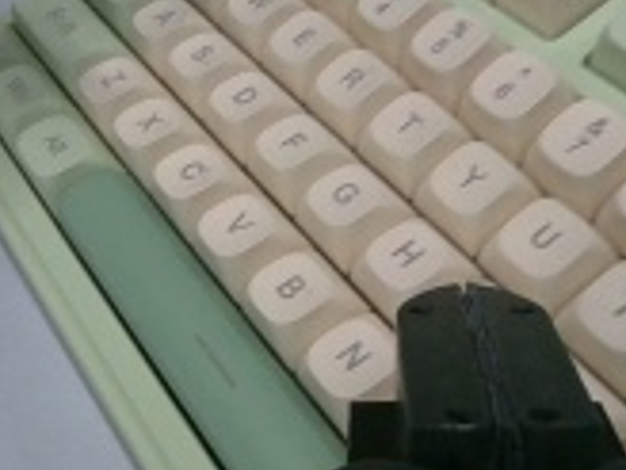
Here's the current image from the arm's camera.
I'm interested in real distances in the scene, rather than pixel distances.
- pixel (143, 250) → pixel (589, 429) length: 11.0 centimeters
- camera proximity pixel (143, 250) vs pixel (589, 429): pixel (589, 429)
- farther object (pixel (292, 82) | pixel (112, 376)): pixel (292, 82)
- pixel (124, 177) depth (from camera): 18.0 centimeters
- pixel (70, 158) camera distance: 18.5 centimeters
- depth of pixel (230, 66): 18.9 centimeters
